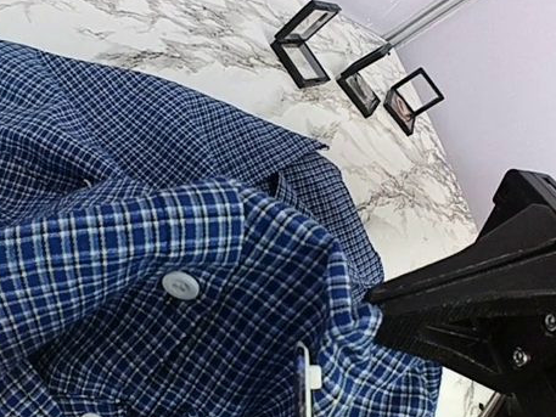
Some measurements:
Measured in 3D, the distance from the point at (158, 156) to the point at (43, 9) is 0.174 meters.
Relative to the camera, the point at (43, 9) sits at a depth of 0.279 meters.
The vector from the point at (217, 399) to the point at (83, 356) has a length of 0.054 meters.
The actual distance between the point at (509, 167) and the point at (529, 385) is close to 0.702 meters.
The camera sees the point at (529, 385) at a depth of 0.127 meters.
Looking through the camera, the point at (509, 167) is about 0.714 meters away.
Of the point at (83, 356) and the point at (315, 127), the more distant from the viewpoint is the point at (315, 127).
